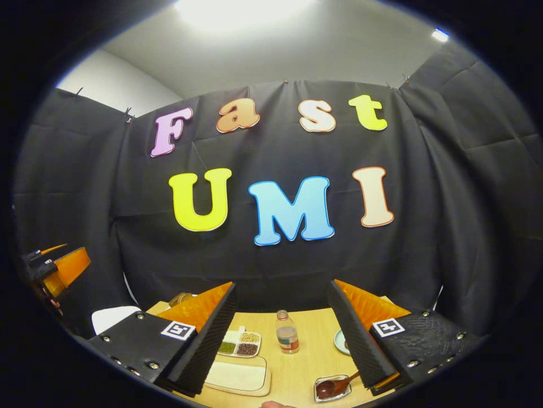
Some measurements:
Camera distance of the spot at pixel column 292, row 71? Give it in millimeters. 1525mm
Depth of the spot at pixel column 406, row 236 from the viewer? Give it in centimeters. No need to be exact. 74cm
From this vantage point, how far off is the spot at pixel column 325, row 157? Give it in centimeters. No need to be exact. 84cm
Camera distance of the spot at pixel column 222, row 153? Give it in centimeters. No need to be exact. 87cm
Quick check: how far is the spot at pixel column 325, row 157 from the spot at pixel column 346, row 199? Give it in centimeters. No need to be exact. 25cm
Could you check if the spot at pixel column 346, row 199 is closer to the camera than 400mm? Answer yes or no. No
